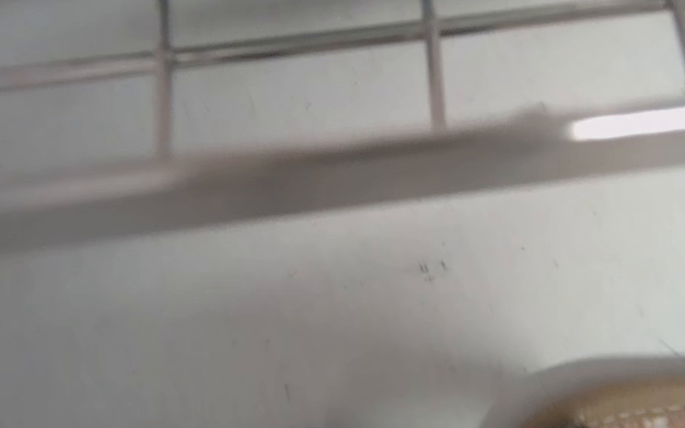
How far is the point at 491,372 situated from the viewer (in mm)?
106

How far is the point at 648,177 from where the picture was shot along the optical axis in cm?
10.8

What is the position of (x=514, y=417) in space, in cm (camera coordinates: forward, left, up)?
(10.6, -3.7, -4.0)

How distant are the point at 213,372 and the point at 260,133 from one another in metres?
0.049

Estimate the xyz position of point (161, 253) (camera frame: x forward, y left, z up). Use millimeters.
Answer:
(113, 38, -7)

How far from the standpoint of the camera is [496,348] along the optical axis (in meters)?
0.107

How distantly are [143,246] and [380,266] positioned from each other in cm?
5.2

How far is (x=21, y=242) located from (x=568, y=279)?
120 mm

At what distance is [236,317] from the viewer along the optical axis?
0.364 ft

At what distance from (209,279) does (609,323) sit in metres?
0.088

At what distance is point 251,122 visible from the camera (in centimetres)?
11.3

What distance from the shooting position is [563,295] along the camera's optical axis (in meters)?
0.107

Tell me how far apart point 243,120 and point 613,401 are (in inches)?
3.85

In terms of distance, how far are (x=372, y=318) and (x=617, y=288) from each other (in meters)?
0.055

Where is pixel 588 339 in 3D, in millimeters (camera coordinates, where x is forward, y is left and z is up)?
(106, -55, -26)

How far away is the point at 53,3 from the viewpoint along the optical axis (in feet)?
0.379

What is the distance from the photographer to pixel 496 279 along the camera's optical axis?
0.108 meters

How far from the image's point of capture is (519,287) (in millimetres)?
108
